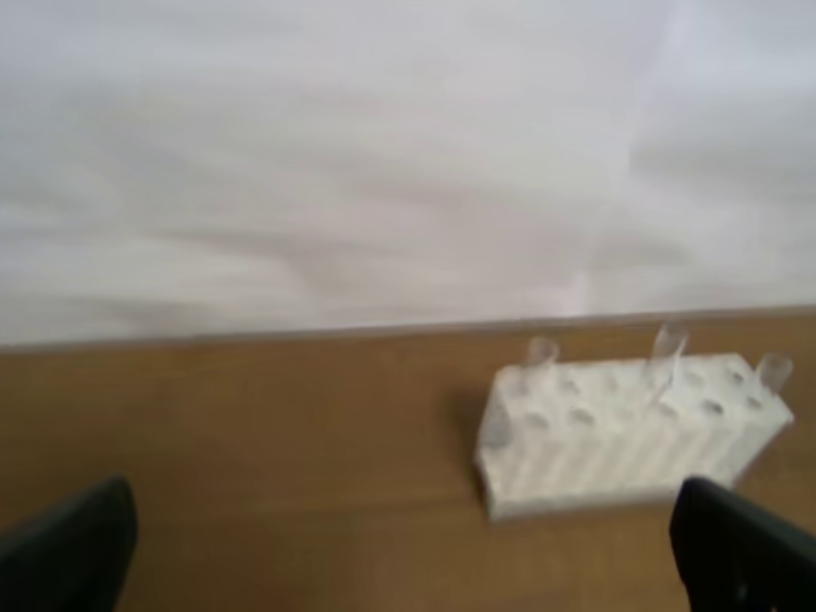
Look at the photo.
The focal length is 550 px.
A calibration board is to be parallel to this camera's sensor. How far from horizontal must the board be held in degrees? 49
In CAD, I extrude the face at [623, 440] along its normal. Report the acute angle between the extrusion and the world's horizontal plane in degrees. 2
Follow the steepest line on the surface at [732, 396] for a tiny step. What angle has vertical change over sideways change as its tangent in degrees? 7
